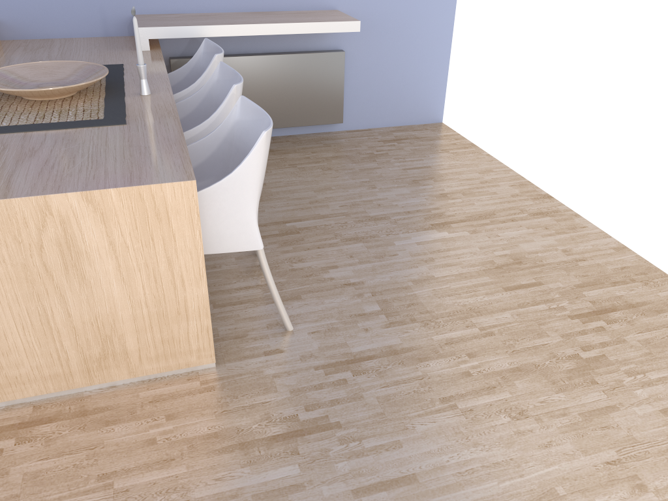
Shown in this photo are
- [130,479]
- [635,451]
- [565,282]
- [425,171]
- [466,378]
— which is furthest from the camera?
[425,171]

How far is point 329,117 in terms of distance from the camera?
13.6 ft

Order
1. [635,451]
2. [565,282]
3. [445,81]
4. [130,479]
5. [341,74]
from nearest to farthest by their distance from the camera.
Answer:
[130,479], [635,451], [565,282], [341,74], [445,81]

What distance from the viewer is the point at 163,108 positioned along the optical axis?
2.29 meters

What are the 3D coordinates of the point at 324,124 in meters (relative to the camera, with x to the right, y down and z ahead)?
(-0.07, -0.91, 4.15)

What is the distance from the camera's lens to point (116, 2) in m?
3.46

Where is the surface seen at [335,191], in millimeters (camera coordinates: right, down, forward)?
(9, -344, 3367)

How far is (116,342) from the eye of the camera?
1880 mm

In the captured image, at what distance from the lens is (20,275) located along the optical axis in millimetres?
1675

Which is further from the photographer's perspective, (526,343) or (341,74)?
(341,74)

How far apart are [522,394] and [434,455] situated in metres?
0.43

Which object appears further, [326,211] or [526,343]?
[326,211]

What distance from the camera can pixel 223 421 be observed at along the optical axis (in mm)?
1838

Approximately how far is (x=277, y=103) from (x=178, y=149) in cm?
218

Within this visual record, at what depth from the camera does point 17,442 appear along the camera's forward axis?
68.8 inches

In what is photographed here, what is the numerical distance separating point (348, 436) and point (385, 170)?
2.17 metres

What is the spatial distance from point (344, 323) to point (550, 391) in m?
0.79

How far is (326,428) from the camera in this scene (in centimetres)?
182

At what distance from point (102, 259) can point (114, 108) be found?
810mm

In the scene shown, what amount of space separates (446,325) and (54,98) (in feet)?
6.00

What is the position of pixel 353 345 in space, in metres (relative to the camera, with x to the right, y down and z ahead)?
(0.07, 0.36, 2.17)

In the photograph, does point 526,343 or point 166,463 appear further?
point 526,343

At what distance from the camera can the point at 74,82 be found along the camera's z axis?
2.51 meters
